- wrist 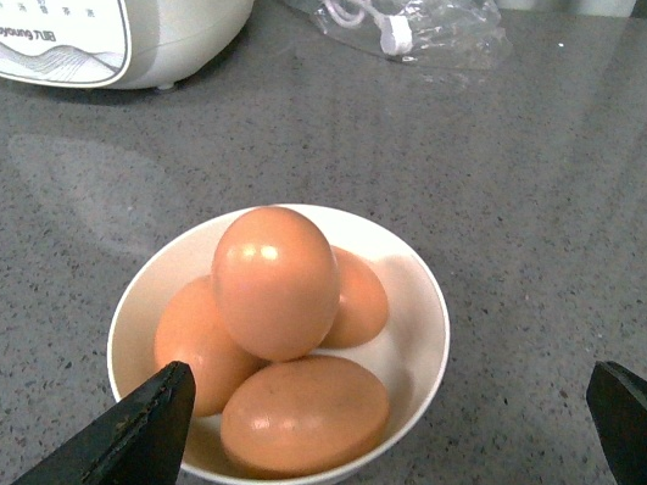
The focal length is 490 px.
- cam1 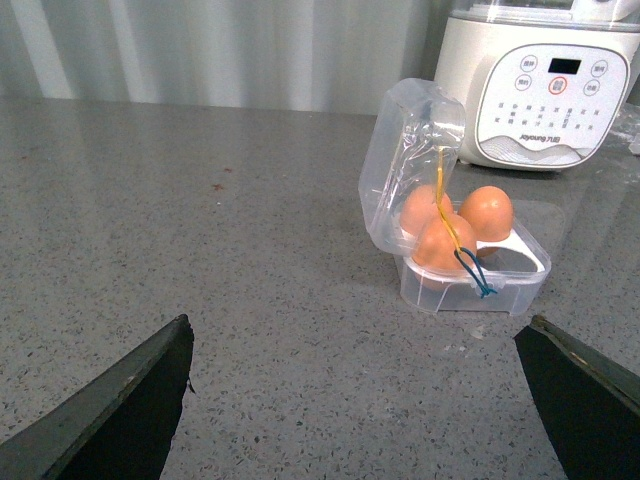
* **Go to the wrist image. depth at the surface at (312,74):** 0.406 m.
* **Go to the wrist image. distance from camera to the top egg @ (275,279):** 0.142 m.
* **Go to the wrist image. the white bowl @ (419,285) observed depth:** 0.183 m.
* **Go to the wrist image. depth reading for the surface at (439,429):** 0.184 m.
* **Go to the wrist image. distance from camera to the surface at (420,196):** 0.290 m.
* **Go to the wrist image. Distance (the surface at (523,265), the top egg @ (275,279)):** 0.159 m.
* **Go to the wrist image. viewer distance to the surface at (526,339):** 0.215 m.
